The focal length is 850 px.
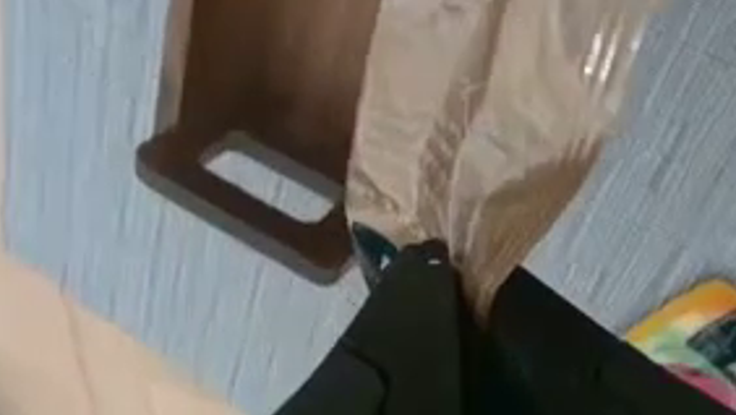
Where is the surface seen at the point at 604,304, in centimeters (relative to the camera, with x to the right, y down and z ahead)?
(7.2, 2.9, 26.4)

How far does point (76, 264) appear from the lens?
390 mm

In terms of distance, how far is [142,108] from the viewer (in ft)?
1.05

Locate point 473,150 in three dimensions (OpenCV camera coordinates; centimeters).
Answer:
(1.2, -0.7, 9.4)

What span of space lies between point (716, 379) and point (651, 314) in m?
0.03

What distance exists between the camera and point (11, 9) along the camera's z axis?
12.96 inches

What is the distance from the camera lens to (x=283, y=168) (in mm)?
254

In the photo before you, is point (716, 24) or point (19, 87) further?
point (19, 87)

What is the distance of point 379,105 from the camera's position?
0.354ft

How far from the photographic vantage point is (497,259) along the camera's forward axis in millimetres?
93

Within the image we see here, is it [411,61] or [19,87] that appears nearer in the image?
[411,61]

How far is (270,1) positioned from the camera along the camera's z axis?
22.8 cm

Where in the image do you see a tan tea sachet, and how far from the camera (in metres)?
(525, 30), 0.087 metres

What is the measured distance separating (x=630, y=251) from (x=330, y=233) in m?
0.09

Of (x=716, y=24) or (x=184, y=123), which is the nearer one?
(x=716, y=24)

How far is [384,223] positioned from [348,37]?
0.14 metres

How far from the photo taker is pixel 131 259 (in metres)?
0.37

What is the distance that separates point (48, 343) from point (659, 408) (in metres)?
0.42
